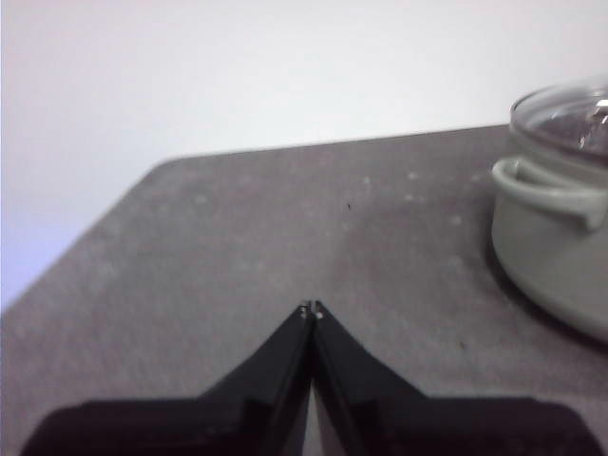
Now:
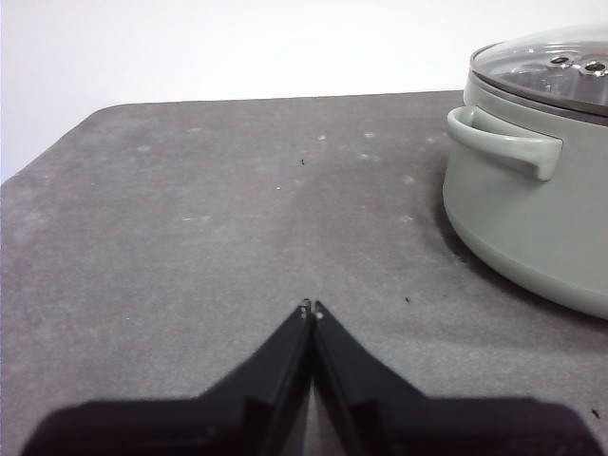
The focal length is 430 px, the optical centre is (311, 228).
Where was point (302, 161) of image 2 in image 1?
[348, 206]
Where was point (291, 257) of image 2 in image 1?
[343, 303]
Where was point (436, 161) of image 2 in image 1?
[483, 199]
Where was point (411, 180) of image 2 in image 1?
[459, 221]
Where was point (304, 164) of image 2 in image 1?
[350, 208]
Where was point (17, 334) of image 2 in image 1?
[98, 381]
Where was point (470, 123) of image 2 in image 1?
[515, 174]
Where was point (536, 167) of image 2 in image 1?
[583, 219]
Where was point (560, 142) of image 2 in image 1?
[604, 194]
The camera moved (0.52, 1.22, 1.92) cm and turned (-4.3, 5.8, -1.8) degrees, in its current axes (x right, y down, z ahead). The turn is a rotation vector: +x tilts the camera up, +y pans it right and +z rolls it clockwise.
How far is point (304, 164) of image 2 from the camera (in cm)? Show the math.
Match in image 1: (350, 208)
Lens distortion: small
Without the rotation = (350, 208) rotated by (4.3, -5.8, 1.8) degrees = (308, 176)
Shift in y = 176 − 164 = 12 px
Pixels from centre = 176 − 228 = -52 px
Depth = (focal length × move down − pixels from centre × move ahead) / shift = (430 × 1.22 − (-52) × 1.92) / 12 = (524.6 − (-99.84)) / 12 = 624.44 / 12 = 52.0 cm
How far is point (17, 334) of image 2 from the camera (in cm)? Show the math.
Match in image 1: (98, 381)
Lens distortion: small
Without the rotation = (98, 381) rotated by (4.3, -5.8, 1.8) degrees = (42, 346)
Shift in x = 42 − 17 = 25 px
Pixels from centre = 42 − 311 = -269 px
Depth = (focal length × move right − pixels from centre × move ahead) / shift = (430 × 0.52 − (-269) × 1.92) / 25 = (223.6 − (-516.48)) / 25 = 740.08 / 25 = 29.6 cm
